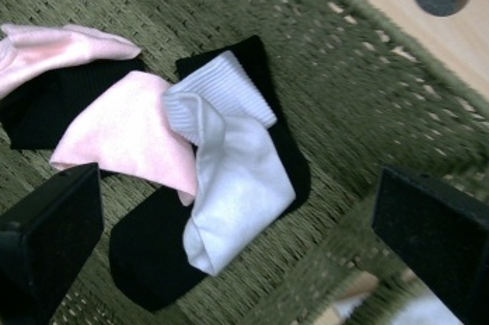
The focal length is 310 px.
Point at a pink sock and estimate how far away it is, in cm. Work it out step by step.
Location: (119, 136)
Edge pixels: (124, 173), (152, 74)
Span in the image = √((152 - 124)² + (173 - 74)²) = 103 px
Physical span ≈ 7.7 cm
Distance from the camera = focal length × physical span / span in the image = 310 × 7.7 / 103 = 23.2 cm
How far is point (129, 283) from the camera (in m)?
0.250
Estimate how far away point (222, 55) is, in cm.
23.8
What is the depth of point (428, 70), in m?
0.143
